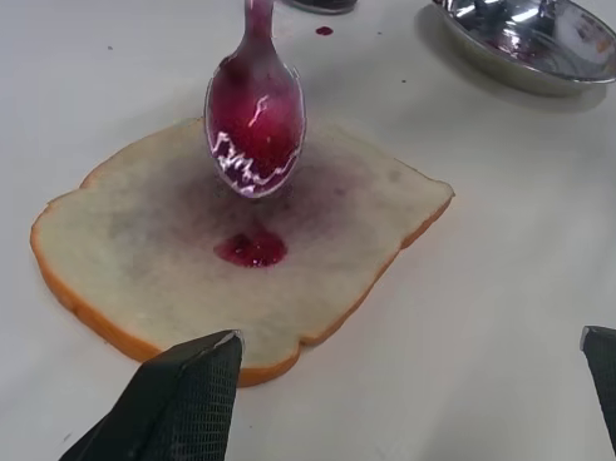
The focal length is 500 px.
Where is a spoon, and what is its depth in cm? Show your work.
Pixel: (255, 122)
Endpoints: (206, 98), (302, 98)
Apparent size = 302 − 206 = 96 px
True size ≈ 2.7 cm
Distance = focal length × true size / apparent size = 500 × 2.7 / 96 = 14.1 cm
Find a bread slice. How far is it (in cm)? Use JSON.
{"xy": [124, 244], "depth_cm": 15.8}
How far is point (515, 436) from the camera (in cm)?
16.1
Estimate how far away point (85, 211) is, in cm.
16.3
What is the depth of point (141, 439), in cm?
6.2
